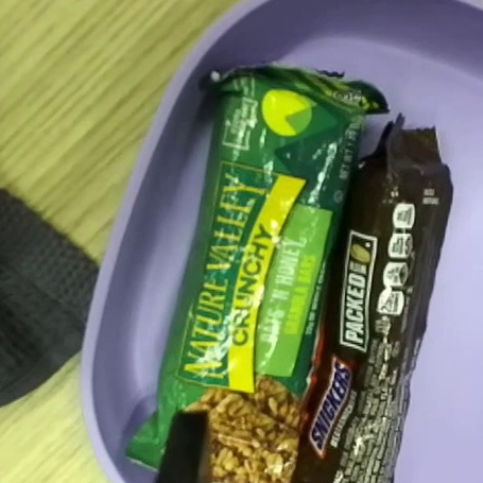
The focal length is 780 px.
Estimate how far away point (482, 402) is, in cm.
29.2
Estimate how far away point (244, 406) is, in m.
0.243
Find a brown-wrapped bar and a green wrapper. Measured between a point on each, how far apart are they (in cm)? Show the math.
Brown-wrapped bar: pixel (382, 264), depth: about 23.2 cm
Green wrapper: pixel (293, 113), depth: about 22.0 cm
Gap in the image plane: about 4.9 cm
Depth gap = 23.2 - 22.0 = 1.2 cm
Distance = sqrt(gap in the image plane^2 + depth gap^2) = sqrt(4.9^2 + 1.2^2) = 5.0 cm
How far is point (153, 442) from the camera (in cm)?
24.9
